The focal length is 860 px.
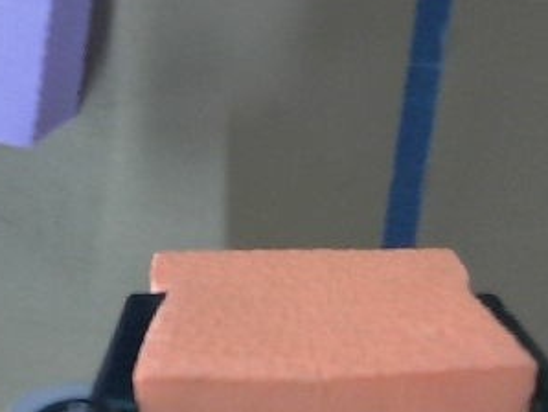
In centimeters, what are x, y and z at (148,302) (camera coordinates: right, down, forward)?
(-2.0, 1.5, 14.0)

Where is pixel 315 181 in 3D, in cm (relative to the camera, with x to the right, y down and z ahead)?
(1.2, -0.7, 24.9)

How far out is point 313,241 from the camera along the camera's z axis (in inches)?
9.94

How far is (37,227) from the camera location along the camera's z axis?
247 millimetres

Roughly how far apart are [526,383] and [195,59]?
0.148m

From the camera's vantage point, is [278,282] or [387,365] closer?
[387,365]

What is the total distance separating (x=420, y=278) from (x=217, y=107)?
109mm

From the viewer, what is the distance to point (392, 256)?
16.1cm

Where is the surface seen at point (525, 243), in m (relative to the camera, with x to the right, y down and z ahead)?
(0.074, 0.011, 0.256)

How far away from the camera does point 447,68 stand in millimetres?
244

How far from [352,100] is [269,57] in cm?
2.7

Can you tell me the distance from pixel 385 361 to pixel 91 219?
0.146 meters

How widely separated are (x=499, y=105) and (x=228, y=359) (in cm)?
15.3

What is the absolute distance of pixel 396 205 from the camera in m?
0.252

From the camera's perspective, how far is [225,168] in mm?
246

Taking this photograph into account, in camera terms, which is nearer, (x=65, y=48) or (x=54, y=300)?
(x=65, y=48)

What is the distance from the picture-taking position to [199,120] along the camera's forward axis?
0.798ft

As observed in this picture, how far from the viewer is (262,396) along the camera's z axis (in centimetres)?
11.6

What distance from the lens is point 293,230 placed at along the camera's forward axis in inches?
9.90

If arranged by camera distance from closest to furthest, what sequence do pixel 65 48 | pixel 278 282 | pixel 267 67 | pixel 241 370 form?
pixel 241 370 → pixel 278 282 → pixel 65 48 → pixel 267 67

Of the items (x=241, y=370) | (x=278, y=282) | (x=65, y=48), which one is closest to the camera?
(x=241, y=370)

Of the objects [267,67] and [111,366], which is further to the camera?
[267,67]

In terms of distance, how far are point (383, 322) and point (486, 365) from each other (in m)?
0.018
